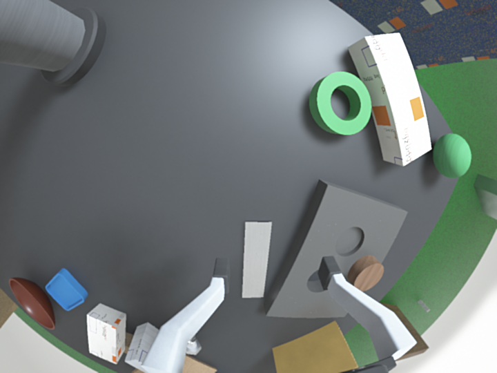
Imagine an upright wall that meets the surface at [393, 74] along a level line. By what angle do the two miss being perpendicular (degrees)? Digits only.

0

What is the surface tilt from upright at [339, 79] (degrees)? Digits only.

90

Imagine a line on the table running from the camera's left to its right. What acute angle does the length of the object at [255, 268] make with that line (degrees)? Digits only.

87

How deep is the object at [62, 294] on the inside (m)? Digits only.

0.011

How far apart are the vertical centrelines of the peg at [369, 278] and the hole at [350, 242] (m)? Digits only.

0.052

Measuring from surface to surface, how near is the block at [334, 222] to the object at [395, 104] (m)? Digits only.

0.043

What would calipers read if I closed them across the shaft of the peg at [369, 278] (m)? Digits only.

0.042

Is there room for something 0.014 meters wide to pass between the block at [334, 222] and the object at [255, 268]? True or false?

False

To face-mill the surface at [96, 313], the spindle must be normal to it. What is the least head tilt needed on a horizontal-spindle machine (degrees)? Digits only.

23

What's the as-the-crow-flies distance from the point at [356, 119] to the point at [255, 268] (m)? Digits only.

0.179

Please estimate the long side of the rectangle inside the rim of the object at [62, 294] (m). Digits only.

0.092

